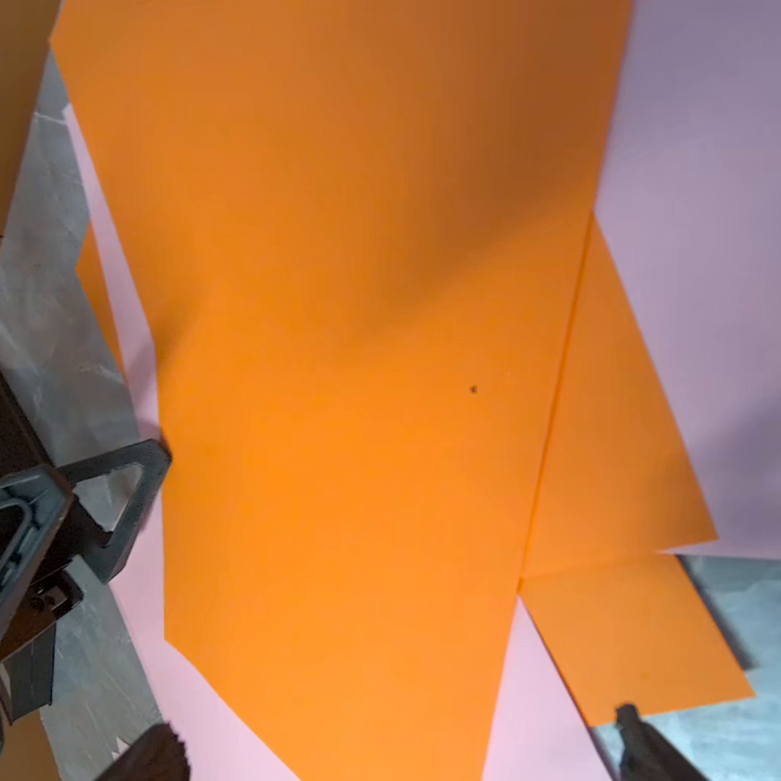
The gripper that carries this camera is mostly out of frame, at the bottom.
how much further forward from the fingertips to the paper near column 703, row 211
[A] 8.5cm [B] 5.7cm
B
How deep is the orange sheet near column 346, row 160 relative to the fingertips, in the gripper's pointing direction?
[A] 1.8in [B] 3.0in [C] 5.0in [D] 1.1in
C
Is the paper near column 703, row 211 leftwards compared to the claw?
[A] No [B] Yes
A
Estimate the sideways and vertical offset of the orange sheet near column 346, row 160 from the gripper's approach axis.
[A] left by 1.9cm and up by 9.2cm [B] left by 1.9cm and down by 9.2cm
A
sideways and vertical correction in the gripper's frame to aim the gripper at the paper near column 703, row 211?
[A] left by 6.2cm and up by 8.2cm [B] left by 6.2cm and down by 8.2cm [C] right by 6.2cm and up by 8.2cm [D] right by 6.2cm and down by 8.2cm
C
